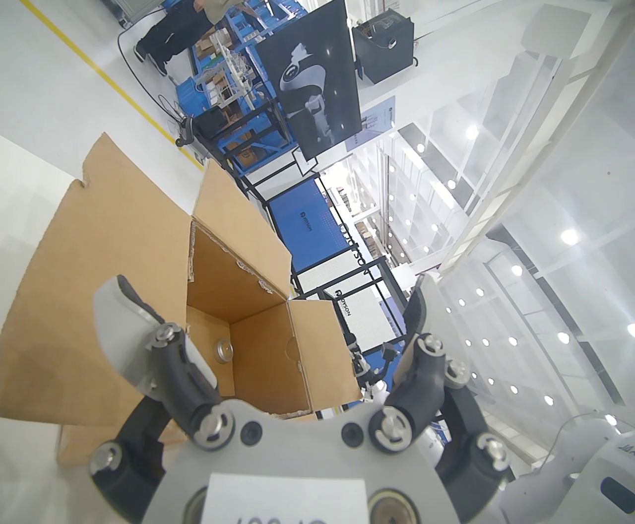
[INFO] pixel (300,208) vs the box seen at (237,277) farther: Pixel (300,208).
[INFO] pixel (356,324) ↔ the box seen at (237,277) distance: 2.87 metres.
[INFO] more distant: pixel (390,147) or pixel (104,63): Pixel (390,147).
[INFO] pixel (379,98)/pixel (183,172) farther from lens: Pixel (379,98).
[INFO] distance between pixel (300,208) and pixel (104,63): 2.65 metres.
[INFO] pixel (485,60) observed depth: 3.03 metres.
